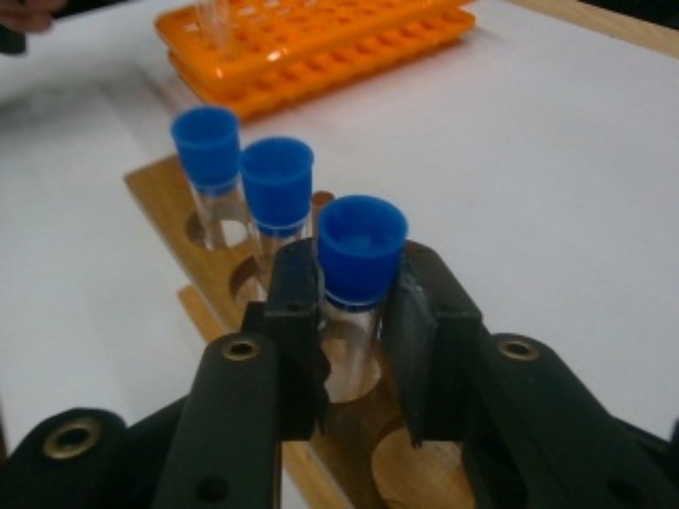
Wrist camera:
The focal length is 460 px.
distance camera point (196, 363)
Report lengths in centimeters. 20.7 cm or so.
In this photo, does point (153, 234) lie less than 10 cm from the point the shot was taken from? no
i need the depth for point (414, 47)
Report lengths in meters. Around 0.370 m.
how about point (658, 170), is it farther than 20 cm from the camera yes
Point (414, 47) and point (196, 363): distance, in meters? approx 0.297 m
